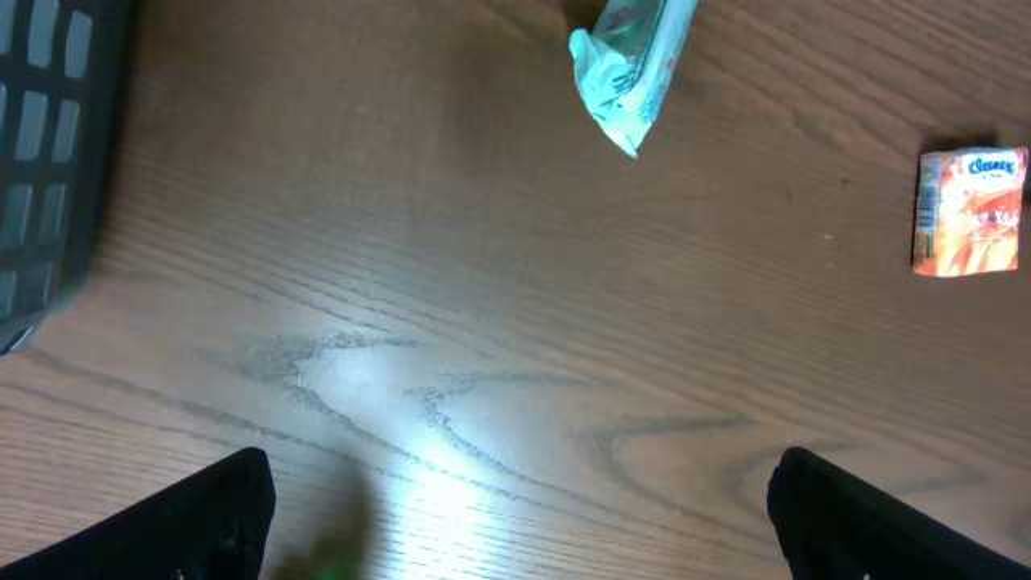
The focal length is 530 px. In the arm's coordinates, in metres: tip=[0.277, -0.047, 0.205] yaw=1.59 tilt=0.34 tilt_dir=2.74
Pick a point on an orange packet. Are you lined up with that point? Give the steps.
Orange packet: at (972, 178)
Spot straight below the gripper: (465, 295)
Gap right in the image ≈ 0.310 m
Gap up in the image ≈ 0.074 m
Image right, in the arm's axes = (cos(yaw), sin(yaw)) = (cos(1.59), sin(1.59)) = (-0.019, 1.000)
Image up, in the arm's axes = (-sin(yaw), cos(yaw)) = (-1.000, -0.019)
Move = gap right × image right + gap up × image up = 0.310 × (-0.019, 1.000) + 0.074 × (-1.000, -0.019) = (-0.080, 0.309) m
New position = tip + move = (0.277, -0.047) + (-0.080, 0.309) = (0.197, 0.262) m
Distance to move = √((-0.080)² + 0.309²) = 0.319 m
Lined up (within 0.02 m)? 0.319 ≥ 0.02, so no
